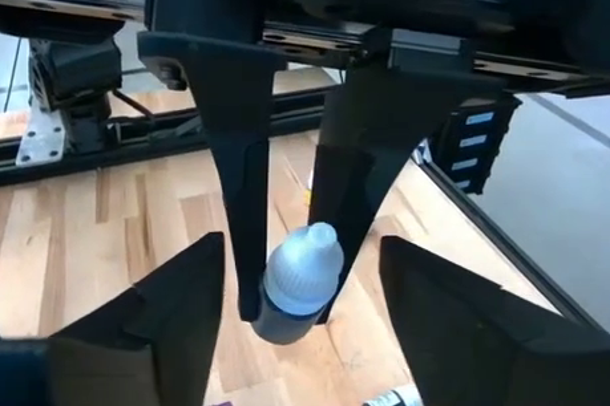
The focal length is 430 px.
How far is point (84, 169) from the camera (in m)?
0.50
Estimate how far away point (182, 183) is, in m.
0.48
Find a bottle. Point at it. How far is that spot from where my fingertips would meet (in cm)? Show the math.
Where the fingertips would meet: pixel (304, 251), depth ≈ 11.0 cm
Bottle: pixel (301, 280), depth ≈ 9.6 cm
Ahead = object depth − fingertip depth = 9.6 − 11.0 = -1.4 cm
Right of the fingertips ≈ -0.2 cm
Down from the fingertips ≈ 0.4 cm
Total distance = √(ahead² + right² + down²) = √((-1.4)² + (-0.2)² + 0.4²) = 1.5 cm
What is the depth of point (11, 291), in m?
0.37
